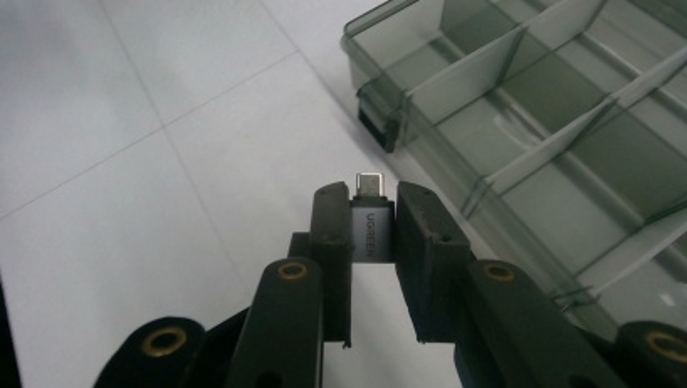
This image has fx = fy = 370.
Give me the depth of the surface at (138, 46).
23.7 centimeters

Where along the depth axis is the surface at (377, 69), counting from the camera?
15.8 centimeters

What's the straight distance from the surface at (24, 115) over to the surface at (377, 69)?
22.4 centimeters

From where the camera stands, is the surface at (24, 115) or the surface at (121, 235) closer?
the surface at (121, 235)

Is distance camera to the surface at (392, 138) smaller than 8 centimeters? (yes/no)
no

